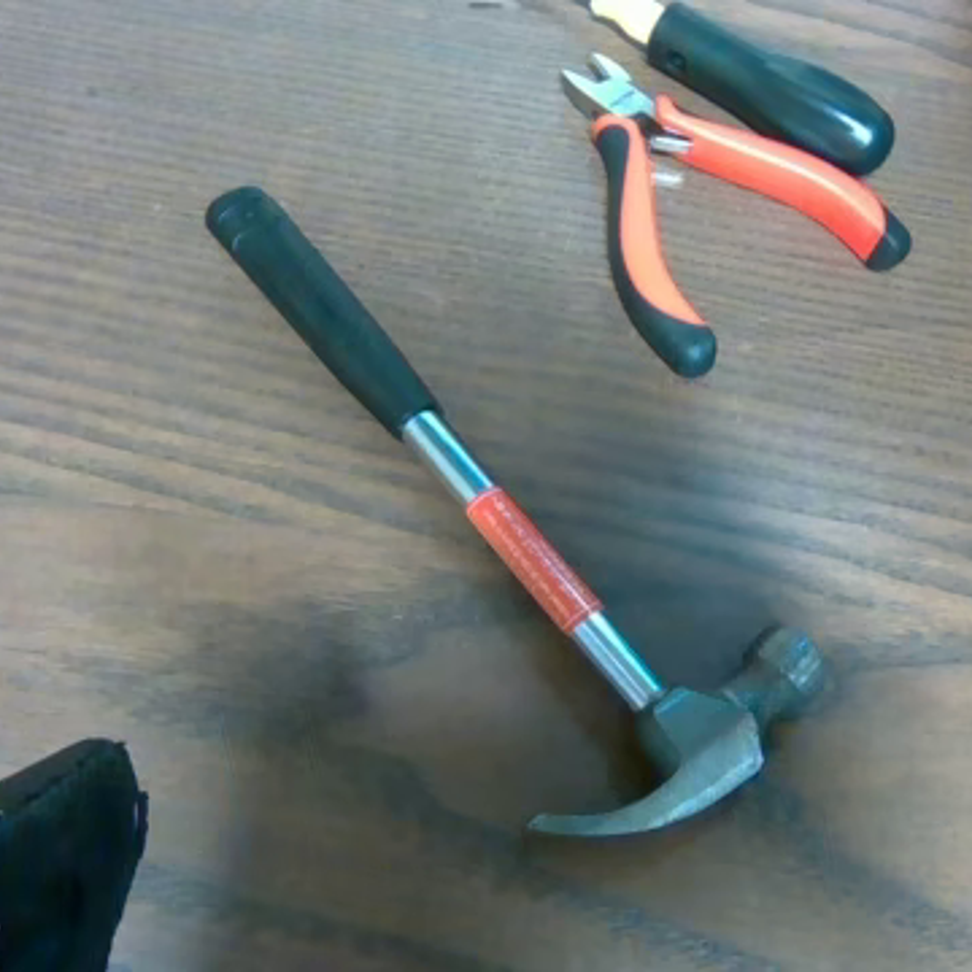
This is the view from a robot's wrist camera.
Input: For which would a laser rangefinder at the camera measure a longer light flight time: the hammer @ <700, 727> or the pliers @ <722, 149>?
Output: The pliers
Input: Of the gripper's left or right sides in the wrist camera view, which one has the pliers @ <722, 149>?
Output: Right
Input: If a plan requires the screwdriver @ <800, 106> to be left of the gripper in the camera view, is that requirement met?
Output: No
